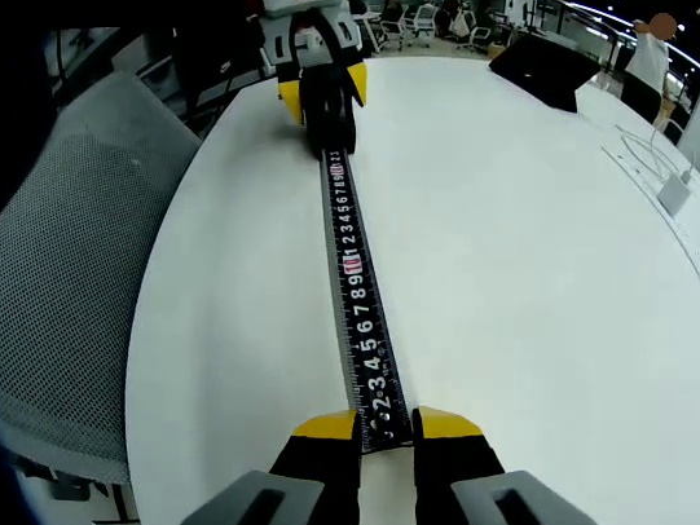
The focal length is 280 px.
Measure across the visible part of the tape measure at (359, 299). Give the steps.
Actual size ~ 2.5 cm
Edge pixels: (335, 305), (379, 295)
Size in pixels = sqrt((379 - 335)**2 + (305 - 295)**2) = 45 px
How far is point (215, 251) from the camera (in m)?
0.190
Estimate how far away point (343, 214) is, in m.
0.188
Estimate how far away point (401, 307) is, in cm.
15.9
